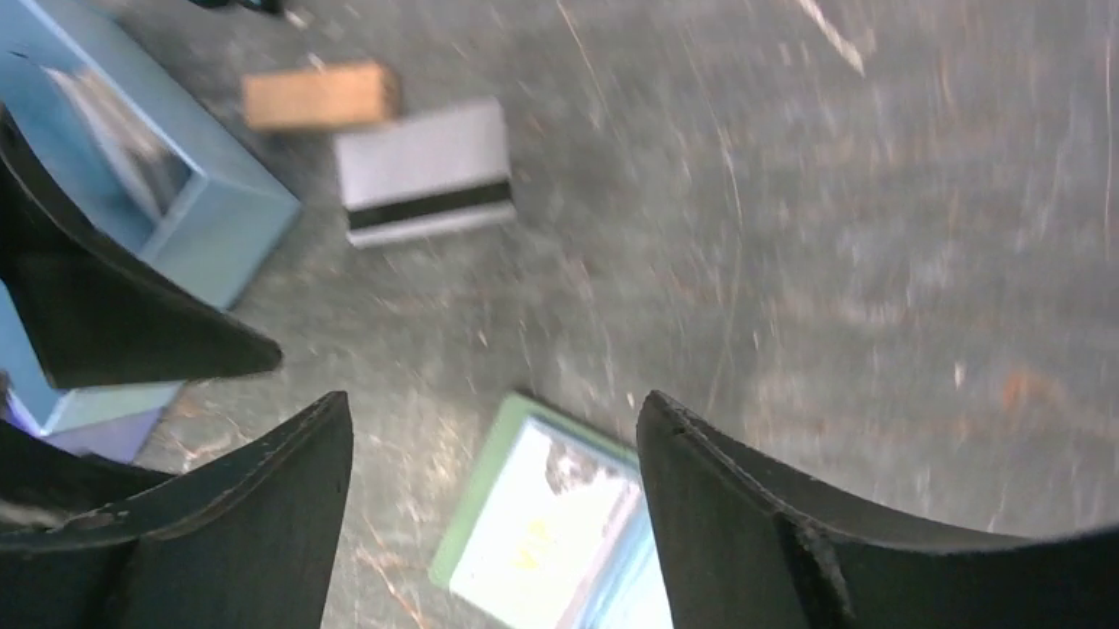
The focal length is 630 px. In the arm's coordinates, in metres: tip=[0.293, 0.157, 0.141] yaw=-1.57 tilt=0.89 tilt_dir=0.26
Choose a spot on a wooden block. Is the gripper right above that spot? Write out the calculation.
Wooden block: pixel (335, 97)
Going straight down, the gripper lands at: (590, 359)
Error right in the image ~ -0.116 m
Error up in the image ~ 0.120 m
Image right, in the arm's axes = (cos(yaw), sin(yaw)) = (cos(-1.57), sin(-1.57)) = (0.001, -1.000)
Image up, in the arm's axes = (-sin(yaw), cos(yaw)) = (1.000, 0.001)
Move = error right * image right + error up * image up = -0.116 * (0.001, -1.000) + 0.120 * (1.000, 0.001) = (0.120, 0.116) m
Target = tip + move = (0.293, 0.157) + (0.120, 0.116) = (0.413, 0.273) m
Length of the move = sqrt(0.120**2 + 0.116**2) = 0.167 m
Lined up (within 0.02 m)? 0.167 >= 0.02, so no
